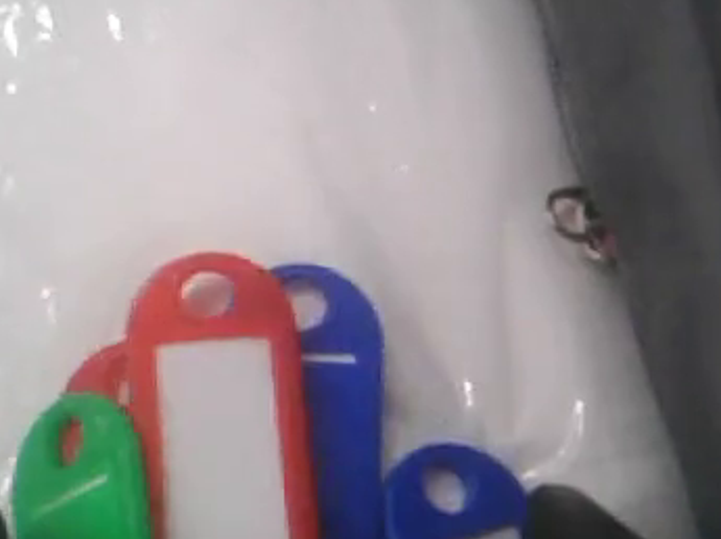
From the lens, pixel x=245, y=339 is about 12.2 centimetres away.
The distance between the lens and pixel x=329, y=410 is 12.9 centimetres.
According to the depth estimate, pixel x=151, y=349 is 12.1 centimetres from the camera.
